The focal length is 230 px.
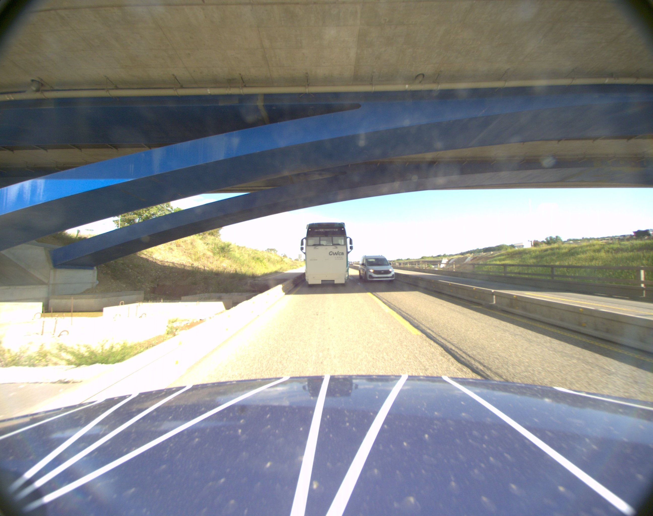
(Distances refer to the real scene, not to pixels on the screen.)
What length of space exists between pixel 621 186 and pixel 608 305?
1587cm

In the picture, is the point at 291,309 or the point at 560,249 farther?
the point at 560,249

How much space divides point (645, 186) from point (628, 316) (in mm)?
15418

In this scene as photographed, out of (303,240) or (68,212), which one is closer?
(68,212)

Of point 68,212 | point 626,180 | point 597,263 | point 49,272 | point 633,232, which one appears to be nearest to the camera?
point 68,212

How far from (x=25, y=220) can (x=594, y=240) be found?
231 ft

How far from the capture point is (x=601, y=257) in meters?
38.1

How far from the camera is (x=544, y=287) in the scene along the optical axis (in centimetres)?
1263

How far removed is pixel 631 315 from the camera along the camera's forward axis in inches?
246

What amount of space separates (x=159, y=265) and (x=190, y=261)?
2624 millimetres

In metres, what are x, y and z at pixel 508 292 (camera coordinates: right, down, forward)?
(8.44, 1.50, 10.72)

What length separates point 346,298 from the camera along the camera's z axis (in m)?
9.90

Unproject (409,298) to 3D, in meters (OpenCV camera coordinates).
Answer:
(3.32, 1.55, 9.36)

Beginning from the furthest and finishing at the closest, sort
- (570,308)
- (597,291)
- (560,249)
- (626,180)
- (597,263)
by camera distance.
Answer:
(560,249) → (597,263) → (626,180) → (597,291) → (570,308)

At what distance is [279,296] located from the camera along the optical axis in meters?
9.67

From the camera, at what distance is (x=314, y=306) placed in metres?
8.30

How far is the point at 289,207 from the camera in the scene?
43.0ft

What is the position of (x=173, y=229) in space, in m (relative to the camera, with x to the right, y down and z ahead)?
(-8.20, -1.63, 12.19)

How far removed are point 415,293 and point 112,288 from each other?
59.1ft

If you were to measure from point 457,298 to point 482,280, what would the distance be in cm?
1172

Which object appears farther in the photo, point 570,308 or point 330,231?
point 330,231

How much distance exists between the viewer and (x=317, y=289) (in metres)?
13.1

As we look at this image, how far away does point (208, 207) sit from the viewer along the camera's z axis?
40.0ft
